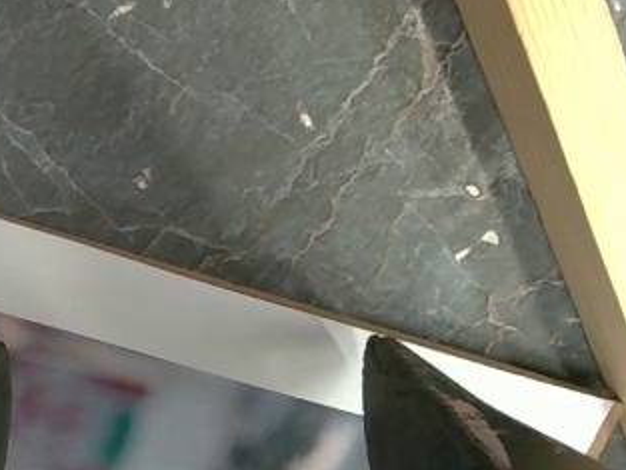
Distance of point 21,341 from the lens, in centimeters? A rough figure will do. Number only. 15
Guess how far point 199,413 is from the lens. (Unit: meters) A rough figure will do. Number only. 0.16
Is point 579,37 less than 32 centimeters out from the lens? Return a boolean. true
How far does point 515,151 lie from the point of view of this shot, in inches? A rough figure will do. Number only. 6
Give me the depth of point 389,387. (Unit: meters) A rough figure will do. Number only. 0.13
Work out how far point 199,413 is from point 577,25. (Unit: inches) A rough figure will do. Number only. 4
